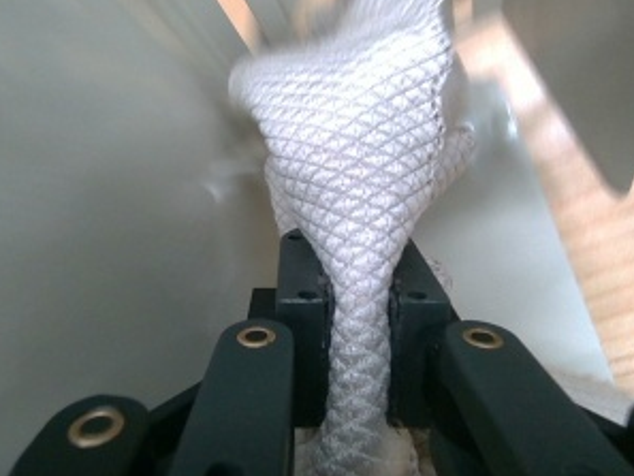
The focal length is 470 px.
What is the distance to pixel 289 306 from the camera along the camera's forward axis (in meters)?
0.08

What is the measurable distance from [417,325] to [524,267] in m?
0.10

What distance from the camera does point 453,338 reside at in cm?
7.4

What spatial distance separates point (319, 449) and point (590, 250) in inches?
4.69

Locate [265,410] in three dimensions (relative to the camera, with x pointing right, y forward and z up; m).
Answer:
(-0.006, 0.058, -0.022)

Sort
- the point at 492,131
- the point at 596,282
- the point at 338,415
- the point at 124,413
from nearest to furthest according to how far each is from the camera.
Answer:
1. the point at 124,413
2. the point at 338,415
3. the point at 596,282
4. the point at 492,131

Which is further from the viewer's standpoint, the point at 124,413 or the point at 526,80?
the point at 526,80

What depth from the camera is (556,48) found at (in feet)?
0.58

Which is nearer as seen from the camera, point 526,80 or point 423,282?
point 423,282

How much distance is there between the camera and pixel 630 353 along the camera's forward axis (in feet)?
0.48

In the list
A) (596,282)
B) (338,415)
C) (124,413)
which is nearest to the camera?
(124,413)

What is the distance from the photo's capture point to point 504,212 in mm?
166

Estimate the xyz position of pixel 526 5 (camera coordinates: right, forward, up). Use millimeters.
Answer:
(82, 184, 91)

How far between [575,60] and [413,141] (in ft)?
0.39

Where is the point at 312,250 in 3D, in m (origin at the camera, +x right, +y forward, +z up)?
(-0.001, 0.099, -0.003)

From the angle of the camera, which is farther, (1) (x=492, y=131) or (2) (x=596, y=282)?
(1) (x=492, y=131)

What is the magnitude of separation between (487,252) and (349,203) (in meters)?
0.09

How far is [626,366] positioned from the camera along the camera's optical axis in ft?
0.48

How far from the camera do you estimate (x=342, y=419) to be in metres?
0.08

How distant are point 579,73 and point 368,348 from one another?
146mm

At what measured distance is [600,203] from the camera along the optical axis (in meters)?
0.16

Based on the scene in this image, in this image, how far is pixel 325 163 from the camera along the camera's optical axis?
92 millimetres
